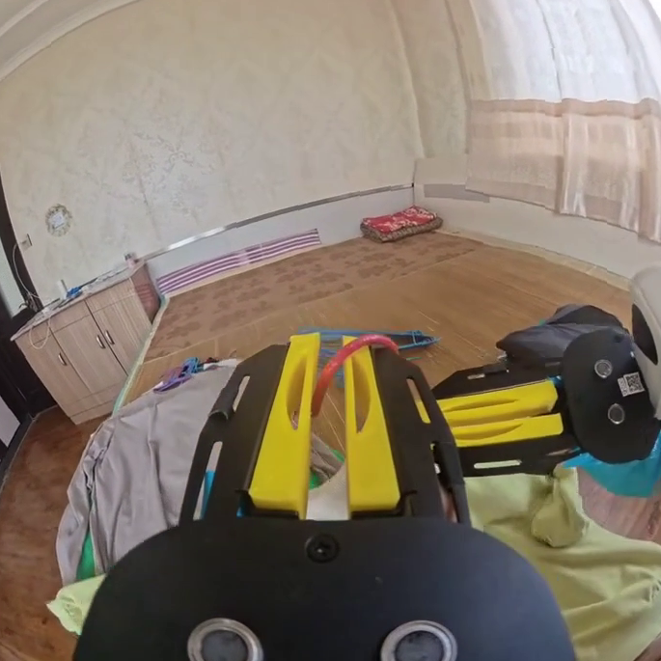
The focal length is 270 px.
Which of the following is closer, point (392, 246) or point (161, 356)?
point (161, 356)

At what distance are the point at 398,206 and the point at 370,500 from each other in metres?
2.430

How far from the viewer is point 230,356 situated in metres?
0.945

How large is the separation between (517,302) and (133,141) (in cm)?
238.4

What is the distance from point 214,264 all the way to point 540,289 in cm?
195.4

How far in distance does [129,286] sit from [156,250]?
0.438 m

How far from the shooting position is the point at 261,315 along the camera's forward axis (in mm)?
1208

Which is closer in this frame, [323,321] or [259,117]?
[323,321]

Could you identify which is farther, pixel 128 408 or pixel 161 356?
pixel 161 356

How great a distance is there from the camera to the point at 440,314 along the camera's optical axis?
0.926 metres

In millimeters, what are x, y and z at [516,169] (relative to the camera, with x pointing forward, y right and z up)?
(1235, 1114, 968)

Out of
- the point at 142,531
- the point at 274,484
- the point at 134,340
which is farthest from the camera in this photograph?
the point at 134,340

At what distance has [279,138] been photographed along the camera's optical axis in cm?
164.1

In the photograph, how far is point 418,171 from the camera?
2.040 m

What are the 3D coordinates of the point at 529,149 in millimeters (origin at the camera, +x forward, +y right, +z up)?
(1104, 1140, 1046)

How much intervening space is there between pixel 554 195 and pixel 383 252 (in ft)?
3.587

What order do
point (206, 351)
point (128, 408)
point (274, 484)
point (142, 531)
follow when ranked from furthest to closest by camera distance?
point (206, 351), point (128, 408), point (142, 531), point (274, 484)

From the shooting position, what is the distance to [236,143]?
1.558 meters

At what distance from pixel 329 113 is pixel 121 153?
1523 millimetres

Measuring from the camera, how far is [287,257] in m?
1.983

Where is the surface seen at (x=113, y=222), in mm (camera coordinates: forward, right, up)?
(1455, -1519, 758)

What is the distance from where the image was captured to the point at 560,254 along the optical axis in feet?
3.782

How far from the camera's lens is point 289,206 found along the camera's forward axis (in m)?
1.881
